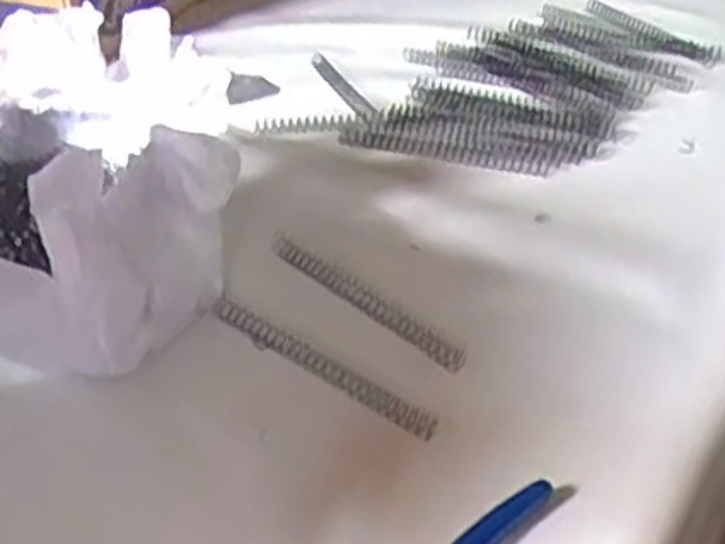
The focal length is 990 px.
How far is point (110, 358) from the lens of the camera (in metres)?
0.51

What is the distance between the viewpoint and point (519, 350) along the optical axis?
520mm

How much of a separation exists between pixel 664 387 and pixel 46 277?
306mm

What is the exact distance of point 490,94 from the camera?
2.520 ft

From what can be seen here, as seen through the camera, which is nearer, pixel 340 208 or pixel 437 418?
pixel 437 418

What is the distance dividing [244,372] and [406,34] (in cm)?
43.4

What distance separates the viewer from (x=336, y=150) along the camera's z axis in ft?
2.34

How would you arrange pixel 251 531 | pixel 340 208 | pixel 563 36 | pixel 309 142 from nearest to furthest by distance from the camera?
pixel 251 531
pixel 340 208
pixel 309 142
pixel 563 36

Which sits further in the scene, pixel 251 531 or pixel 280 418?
pixel 280 418

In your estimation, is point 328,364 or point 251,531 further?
point 328,364

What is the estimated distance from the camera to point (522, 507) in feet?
1.46

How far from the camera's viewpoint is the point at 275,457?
48.5 cm

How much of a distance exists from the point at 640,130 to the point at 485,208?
16.5 cm

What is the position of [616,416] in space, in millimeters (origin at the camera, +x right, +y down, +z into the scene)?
(123, 70, 476)

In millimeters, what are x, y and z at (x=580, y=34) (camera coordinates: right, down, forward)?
(190, -206, 852)

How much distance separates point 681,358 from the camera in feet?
1.66

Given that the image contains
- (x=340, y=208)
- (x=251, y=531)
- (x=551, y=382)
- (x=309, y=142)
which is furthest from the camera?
(x=309, y=142)

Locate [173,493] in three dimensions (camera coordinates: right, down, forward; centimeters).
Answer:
(-8.9, 10.4, 46.6)

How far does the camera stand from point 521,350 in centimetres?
52.0

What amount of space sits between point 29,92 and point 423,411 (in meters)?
0.32

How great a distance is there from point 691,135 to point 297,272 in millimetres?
312

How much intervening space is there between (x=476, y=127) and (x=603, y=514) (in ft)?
1.20

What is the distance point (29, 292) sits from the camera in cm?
47.4
